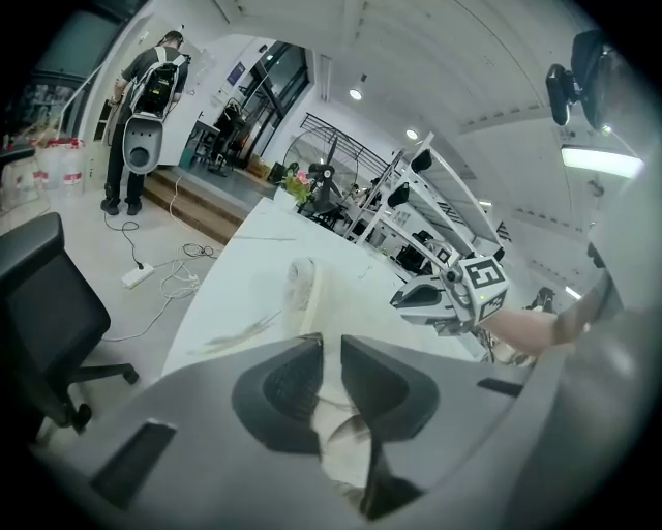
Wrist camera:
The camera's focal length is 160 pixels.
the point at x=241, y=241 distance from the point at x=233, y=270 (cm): 7.7
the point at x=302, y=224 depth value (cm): 54.4
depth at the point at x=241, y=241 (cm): 22.0
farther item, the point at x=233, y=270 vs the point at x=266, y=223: point at x=266, y=223
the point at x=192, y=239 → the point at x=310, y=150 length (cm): 130.2
